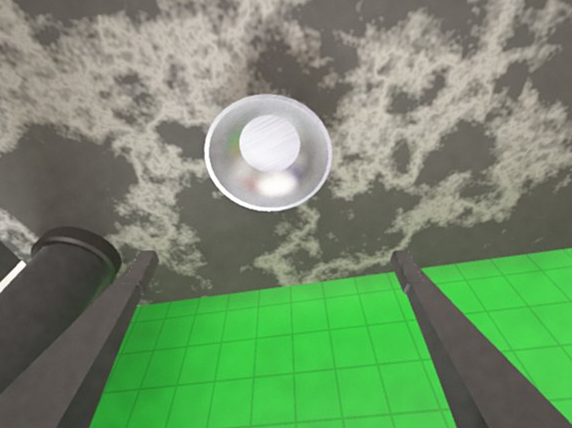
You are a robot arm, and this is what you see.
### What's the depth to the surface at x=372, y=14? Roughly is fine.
Maybe 204 mm.

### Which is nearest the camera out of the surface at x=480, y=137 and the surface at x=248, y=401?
Going with the surface at x=480, y=137.

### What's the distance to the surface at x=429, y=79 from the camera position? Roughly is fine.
About 232 mm.

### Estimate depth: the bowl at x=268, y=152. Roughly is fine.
Looks like 264 mm.

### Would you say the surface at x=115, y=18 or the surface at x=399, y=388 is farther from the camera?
The surface at x=399, y=388 is further away.

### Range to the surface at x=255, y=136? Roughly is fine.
Maybe 254 mm.

